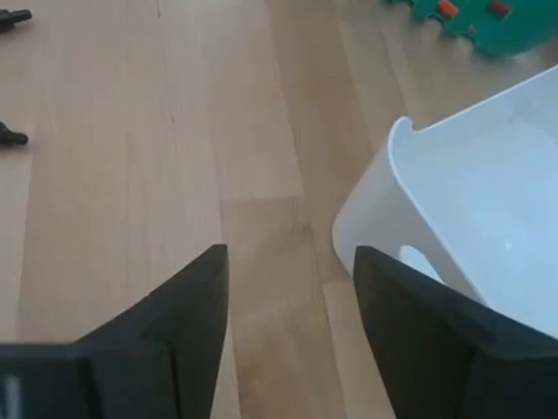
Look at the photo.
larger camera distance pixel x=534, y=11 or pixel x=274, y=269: Pixel x=534, y=11
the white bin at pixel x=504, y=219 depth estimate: 9.5 inches
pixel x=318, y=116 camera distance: 9.6 inches
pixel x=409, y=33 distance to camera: 11.7 inches
